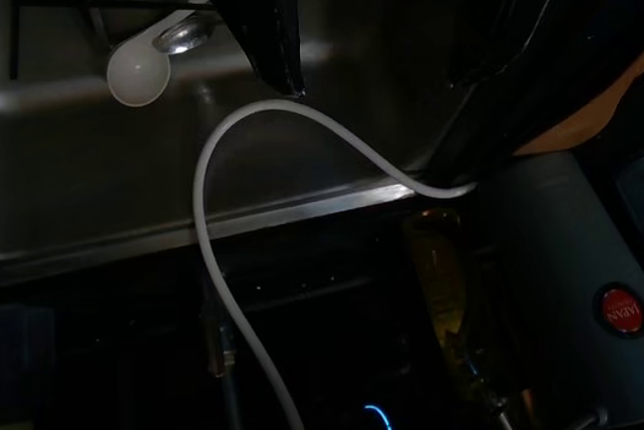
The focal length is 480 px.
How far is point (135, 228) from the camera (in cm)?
50.0
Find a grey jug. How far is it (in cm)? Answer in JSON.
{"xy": [596, 304], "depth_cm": 42.6}
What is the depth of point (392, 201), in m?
0.556
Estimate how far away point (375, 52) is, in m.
0.546
